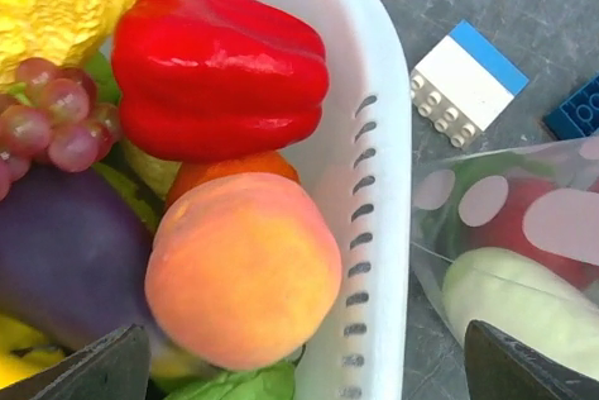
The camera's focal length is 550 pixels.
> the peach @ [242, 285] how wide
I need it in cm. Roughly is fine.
I'd say 7 cm.
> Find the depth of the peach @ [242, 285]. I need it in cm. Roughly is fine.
I'd say 19 cm.
